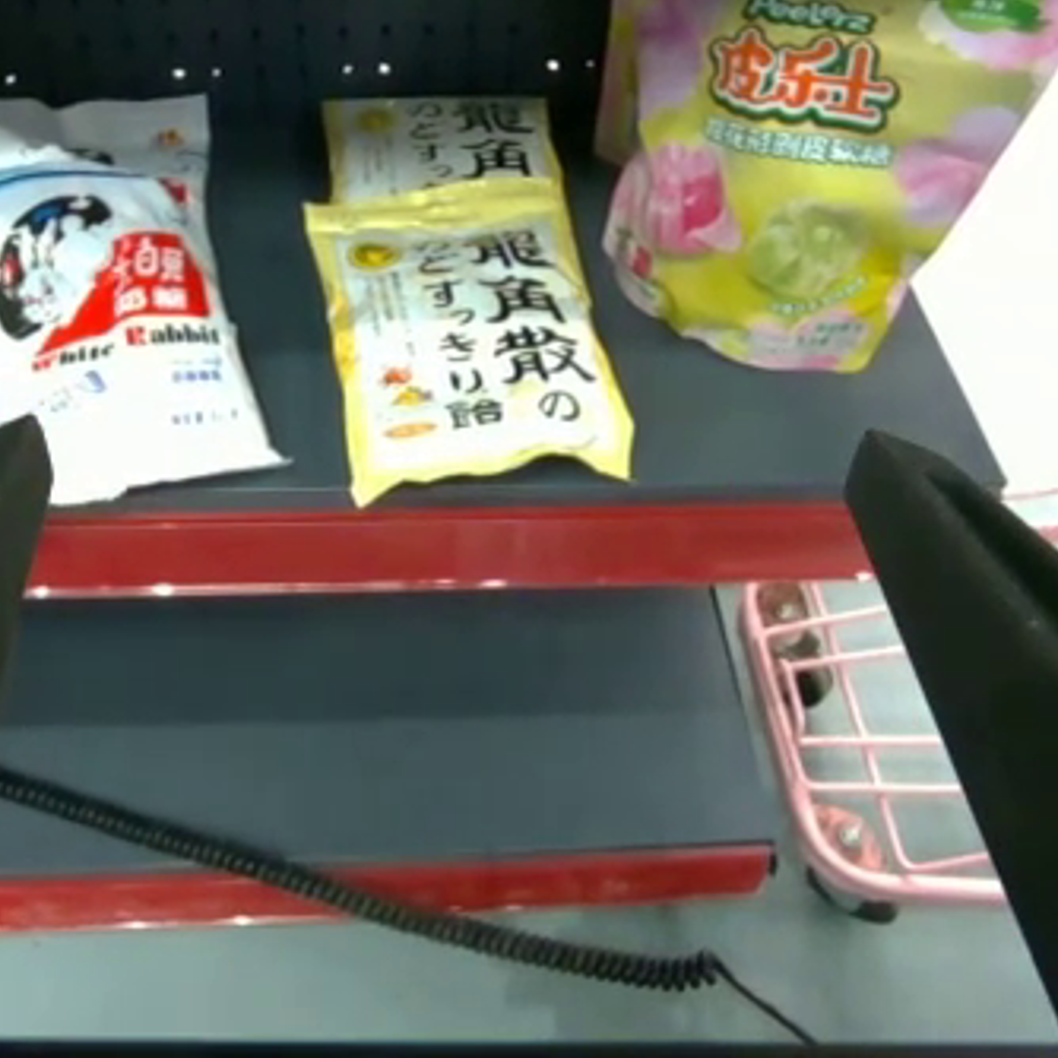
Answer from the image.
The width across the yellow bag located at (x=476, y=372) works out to 12.1cm.
